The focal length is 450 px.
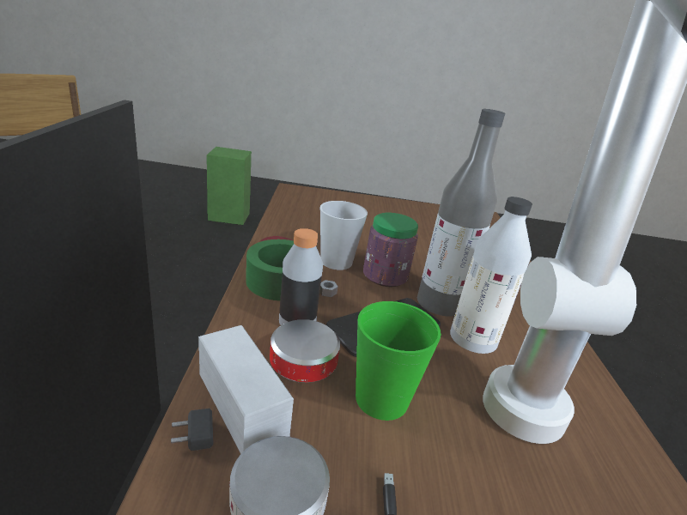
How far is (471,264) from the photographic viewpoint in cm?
59.3

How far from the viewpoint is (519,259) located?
551 millimetres

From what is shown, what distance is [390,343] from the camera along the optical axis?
20.66 inches

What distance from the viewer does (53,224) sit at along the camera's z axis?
31.88 inches

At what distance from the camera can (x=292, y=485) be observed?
0.375m

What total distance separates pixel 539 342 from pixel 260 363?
0.291 metres

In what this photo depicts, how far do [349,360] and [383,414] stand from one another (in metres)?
0.101

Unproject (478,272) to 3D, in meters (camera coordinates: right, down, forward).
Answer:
(0.175, 0.019, 0.578)

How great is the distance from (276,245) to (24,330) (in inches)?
18.28

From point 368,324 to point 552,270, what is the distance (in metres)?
0.198

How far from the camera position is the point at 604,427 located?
526 millimetres

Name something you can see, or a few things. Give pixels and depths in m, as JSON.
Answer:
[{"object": "cup", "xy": [340, 233], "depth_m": 0.729}, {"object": "plug", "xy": [197, 429], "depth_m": 0.431}]

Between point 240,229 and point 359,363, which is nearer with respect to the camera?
point 359,363

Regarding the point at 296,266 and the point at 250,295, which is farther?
the point at 250,295

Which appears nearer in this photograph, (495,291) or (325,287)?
(495,291)

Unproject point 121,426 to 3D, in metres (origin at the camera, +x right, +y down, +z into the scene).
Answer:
(-0.606, 0.461, 1.219)

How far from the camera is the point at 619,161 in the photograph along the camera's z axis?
0.383 metres

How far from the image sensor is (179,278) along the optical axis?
223.6 centimetres
